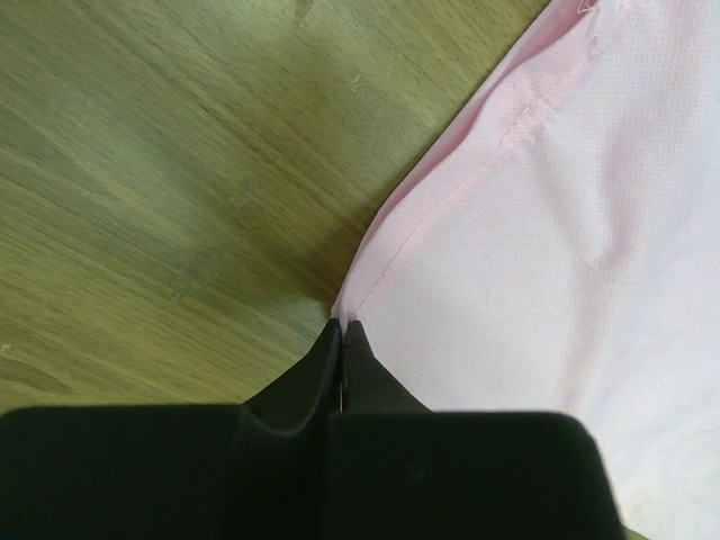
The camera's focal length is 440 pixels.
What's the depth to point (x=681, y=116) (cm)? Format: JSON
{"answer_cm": 15.6}

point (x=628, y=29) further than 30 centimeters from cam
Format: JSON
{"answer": false}

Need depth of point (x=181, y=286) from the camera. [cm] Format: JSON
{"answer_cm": 15.1}

